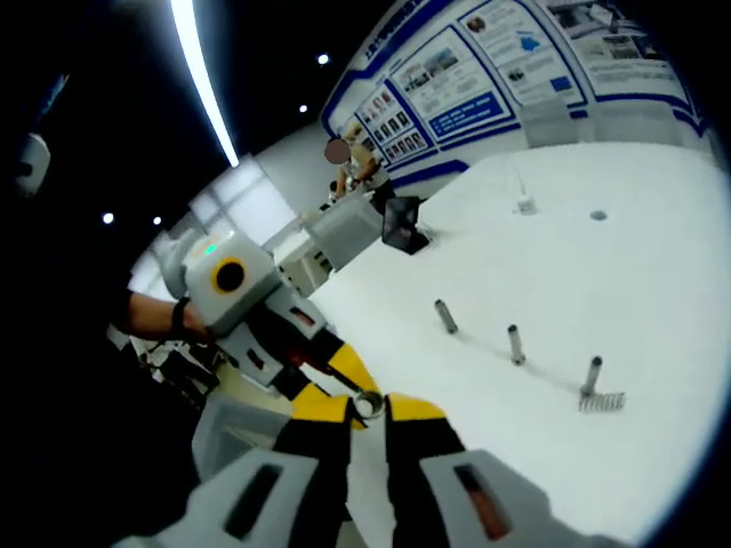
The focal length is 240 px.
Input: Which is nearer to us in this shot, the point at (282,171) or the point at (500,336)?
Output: point at (500,336)
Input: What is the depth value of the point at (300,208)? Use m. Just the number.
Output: 4.29
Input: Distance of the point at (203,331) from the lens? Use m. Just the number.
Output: 0.21
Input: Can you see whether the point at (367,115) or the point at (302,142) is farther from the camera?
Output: point at (302,142)
